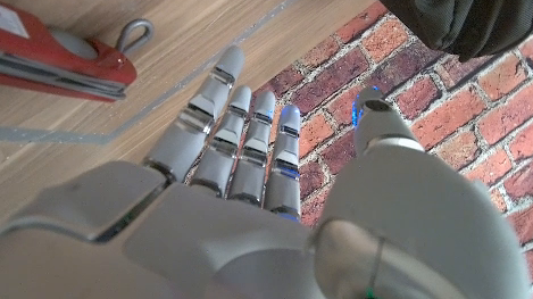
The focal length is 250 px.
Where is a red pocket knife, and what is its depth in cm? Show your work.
Position in the image: (14, 36)
Edge pixels: (8, 85), (24, 12)
Size in the image = √((24 - 8)² + (85 - 12)²) = 75 px
Actual size ≈ 3.6 cm
Distance from the camera = focal length × actual size / size in the image = 250 × 3.6 / 75 = 12.0 cm
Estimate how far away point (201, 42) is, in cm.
27.0
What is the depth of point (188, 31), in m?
0.240
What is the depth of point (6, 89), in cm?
17.1
